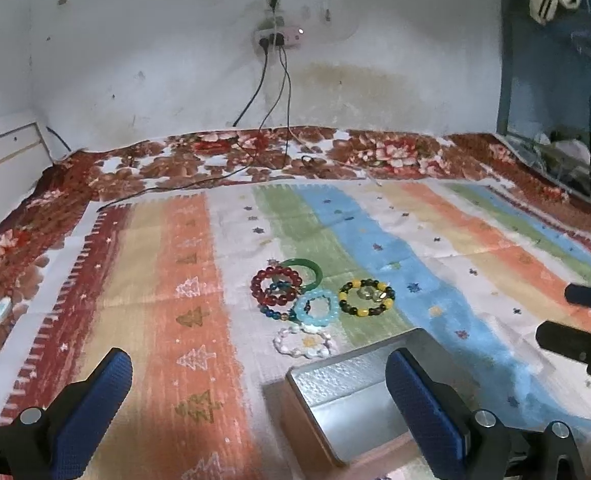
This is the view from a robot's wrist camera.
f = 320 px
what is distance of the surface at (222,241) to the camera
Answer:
55.0 cm
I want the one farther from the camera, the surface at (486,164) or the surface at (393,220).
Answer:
The surface at (486,164)
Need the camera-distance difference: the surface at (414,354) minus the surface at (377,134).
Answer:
-89.3 cm
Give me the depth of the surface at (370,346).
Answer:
26.2 cm
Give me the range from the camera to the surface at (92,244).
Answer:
52.2 cm
